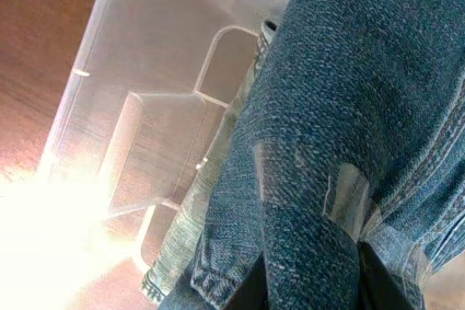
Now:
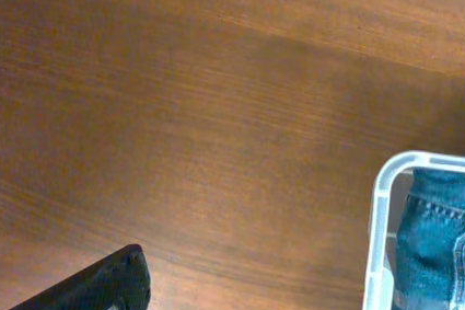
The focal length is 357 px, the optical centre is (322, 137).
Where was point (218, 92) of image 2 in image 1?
out of view
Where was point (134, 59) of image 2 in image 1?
out of view
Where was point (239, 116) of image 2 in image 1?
out of view
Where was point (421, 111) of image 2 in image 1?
out of view
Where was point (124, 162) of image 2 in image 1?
out of view
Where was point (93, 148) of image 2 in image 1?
out of view
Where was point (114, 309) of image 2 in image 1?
on the gripper
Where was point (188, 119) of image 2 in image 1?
out of view
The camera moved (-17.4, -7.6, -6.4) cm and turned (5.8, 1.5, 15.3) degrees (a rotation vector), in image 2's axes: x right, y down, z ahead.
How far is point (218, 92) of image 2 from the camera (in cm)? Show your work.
Match in image 1: out of view, so can't triangulate
Depth ~ 39.1 cm
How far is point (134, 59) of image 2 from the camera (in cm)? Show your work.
Match in image 1: out of view, so can't triangulate
Depth ~ 39.2 cm
